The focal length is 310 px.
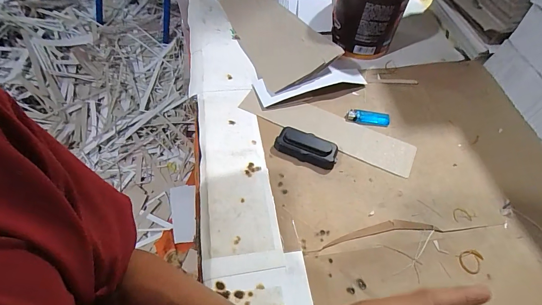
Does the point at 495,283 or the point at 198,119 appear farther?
the point at 198,119

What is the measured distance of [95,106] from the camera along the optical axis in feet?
4.62

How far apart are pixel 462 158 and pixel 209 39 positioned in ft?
1.90

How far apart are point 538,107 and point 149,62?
59.86 inches

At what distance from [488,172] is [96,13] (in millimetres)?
1815

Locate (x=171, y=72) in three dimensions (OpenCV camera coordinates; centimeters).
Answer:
(-48.1, -38.8, 151.3)

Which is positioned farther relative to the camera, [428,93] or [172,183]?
[172,183]

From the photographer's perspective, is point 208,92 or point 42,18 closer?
point 208,92

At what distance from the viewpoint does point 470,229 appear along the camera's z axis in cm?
48.8

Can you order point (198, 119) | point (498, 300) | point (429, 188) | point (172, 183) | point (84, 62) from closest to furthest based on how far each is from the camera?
1. point (498, 300)
2. point (429, 188)
3. point (198, 119)
4. point (172, 183)
5. point (84, 62)

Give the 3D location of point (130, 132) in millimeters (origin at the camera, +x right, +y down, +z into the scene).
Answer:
(-617, -87, 1370)

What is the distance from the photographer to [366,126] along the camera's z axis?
59.7cm

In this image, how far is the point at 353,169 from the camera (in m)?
0.54

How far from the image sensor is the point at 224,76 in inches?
25.70

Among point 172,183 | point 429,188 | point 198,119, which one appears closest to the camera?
point 429,188

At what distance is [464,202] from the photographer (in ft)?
1.69

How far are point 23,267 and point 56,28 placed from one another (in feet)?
5.60

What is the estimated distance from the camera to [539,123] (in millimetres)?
620

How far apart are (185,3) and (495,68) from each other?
882 mm

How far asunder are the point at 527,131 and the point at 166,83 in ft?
4.50

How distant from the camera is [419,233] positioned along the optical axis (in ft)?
1.57

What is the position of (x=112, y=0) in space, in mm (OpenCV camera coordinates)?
(-882, -849, 1735)

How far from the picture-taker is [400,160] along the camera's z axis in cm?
55.3
